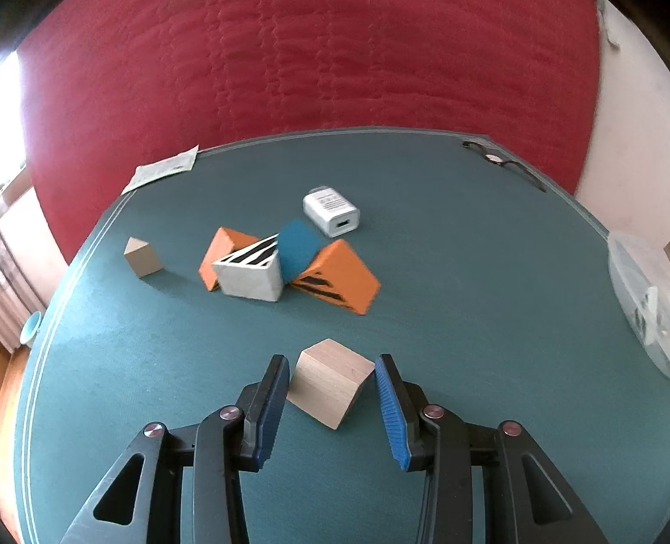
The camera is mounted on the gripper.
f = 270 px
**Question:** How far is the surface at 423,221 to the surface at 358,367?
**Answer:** Around 16.1 centimeters.

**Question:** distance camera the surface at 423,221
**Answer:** Around 22.2 centimeters.

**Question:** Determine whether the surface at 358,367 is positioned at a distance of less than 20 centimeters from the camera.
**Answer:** Yes.

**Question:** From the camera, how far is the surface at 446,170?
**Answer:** Around 31.3 centimeters.

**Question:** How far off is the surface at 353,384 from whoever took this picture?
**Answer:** Around 9.0 centimeters.

